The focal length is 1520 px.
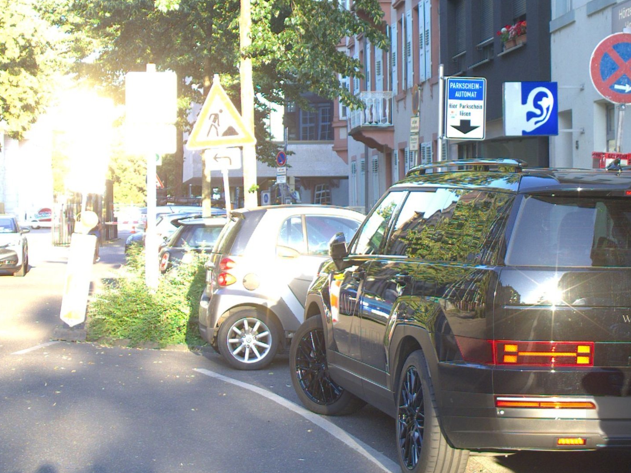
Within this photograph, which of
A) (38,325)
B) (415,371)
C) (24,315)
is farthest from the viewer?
(24,315)

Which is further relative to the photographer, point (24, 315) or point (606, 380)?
point (24, 315)

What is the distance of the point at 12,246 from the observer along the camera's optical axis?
37574mm

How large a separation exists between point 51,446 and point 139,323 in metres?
8.15

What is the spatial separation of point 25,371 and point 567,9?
13.4 m

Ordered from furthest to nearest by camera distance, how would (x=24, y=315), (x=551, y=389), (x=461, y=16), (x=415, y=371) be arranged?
(x=461, y=16) → (x=24, y=315) → (x=415, y=371) → (x=551, y=389)

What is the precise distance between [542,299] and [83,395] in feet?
18.8

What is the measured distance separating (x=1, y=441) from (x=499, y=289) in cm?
395

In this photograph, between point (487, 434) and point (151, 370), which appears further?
point (151, 370)

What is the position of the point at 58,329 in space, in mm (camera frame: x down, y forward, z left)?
(1195, 19589, 3338)

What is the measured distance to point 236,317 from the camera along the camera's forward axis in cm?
1431

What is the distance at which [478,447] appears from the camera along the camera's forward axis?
7780 mm

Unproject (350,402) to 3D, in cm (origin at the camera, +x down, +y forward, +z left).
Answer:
(115, 1058, -24)

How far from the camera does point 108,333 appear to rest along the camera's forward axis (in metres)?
17.9

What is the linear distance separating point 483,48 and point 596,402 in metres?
23.2

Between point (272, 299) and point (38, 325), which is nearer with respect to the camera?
point (272, 299)

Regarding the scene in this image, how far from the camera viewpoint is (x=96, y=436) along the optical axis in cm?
982

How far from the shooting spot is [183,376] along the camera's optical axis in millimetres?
13594

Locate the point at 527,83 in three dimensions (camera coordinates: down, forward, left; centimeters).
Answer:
(-227, 2266, -316)

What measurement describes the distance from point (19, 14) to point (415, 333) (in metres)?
63.5

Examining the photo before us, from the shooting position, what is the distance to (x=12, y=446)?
9.55m

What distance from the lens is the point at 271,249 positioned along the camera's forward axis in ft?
46.6

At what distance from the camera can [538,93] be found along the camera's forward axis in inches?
894
